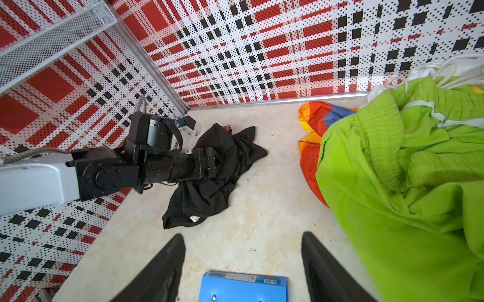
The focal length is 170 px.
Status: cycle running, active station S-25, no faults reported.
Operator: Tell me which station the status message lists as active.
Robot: The active station is S-25.
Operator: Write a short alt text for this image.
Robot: Robot gripper at a pale table with black and bright green fabrics.
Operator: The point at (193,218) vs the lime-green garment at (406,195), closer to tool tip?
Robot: lime-green garment
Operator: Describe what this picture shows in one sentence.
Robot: A robot arm with a black gripper reaches towards a dark piece of fabric on a pale tabletop, with a pile of bright green fabric on the right and red, white and black patterned panels behind.
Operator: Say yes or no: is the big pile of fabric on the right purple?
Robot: No, it's bright green.
